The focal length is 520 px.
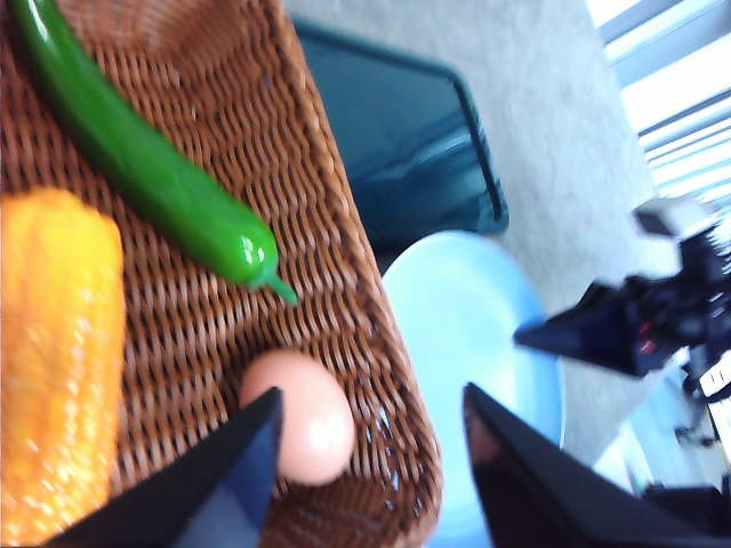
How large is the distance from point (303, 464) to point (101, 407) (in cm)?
8.3

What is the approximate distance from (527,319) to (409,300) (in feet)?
0.390

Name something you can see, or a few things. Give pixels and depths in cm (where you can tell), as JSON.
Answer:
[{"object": "black tray", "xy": [400, 137], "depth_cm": 39.7}, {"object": "reddish-brown egg", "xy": [299, 417], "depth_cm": 21.1}, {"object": "green pepper", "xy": [150, 171], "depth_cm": 21.0}, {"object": "basket", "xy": [230, 287]}]

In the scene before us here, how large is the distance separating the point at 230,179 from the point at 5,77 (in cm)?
9.7

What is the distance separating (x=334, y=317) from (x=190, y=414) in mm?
75

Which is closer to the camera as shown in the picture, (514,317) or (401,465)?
(401,465)

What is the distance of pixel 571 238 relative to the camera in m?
0.585

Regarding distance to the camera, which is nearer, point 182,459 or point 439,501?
point 182,459

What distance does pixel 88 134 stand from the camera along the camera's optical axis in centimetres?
20.5

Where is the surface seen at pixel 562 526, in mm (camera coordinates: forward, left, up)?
(73, -26, -36)

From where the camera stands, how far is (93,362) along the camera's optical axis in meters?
0.157

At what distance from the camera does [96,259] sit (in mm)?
162

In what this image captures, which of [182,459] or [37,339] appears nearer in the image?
[182,459]

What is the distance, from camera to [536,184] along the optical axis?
1.835 ft

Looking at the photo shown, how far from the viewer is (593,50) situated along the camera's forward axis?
0.872 m

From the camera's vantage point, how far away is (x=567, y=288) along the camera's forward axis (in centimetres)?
53.6

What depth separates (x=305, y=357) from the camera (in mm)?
235

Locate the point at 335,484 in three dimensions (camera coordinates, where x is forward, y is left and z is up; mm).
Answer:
(248, 21, -101)
